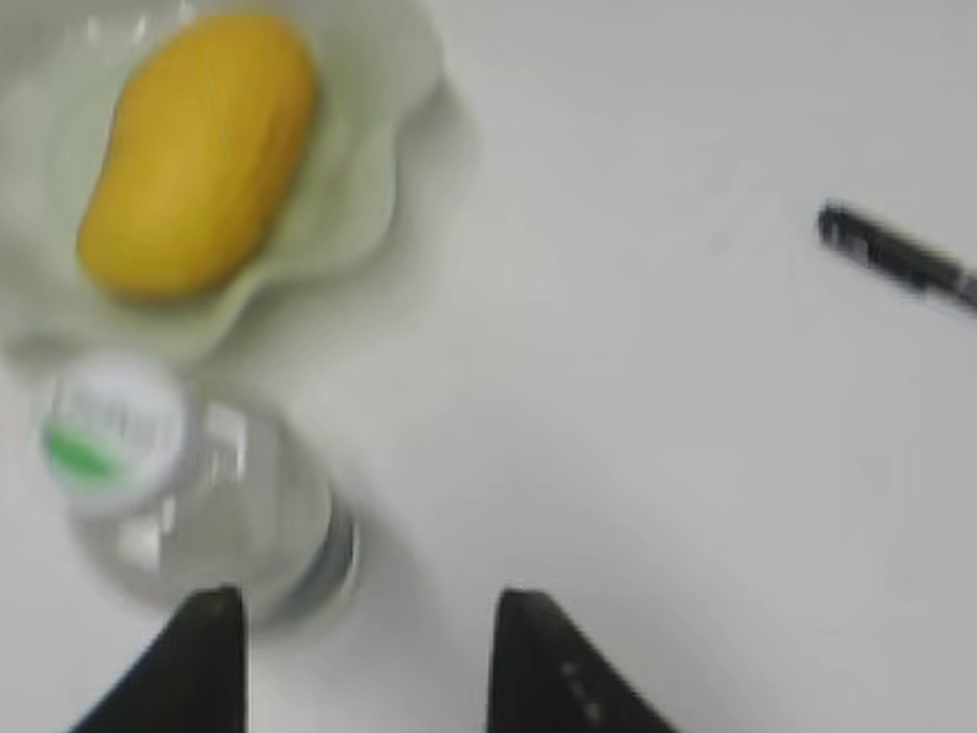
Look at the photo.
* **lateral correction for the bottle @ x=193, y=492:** left
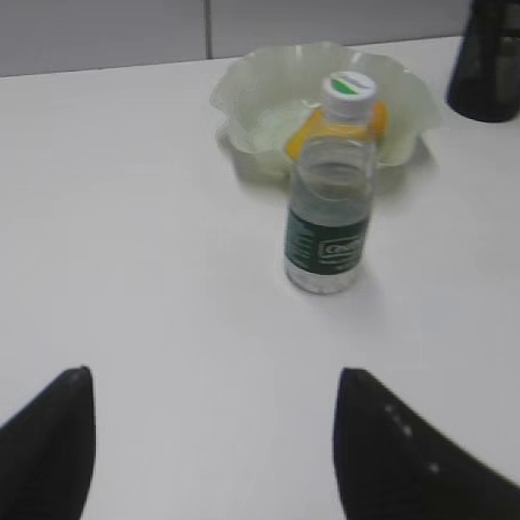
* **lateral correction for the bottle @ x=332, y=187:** right
